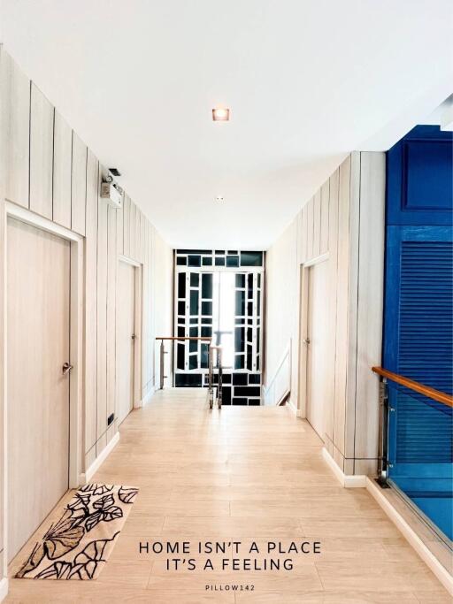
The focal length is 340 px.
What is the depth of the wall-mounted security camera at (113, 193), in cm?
294.3
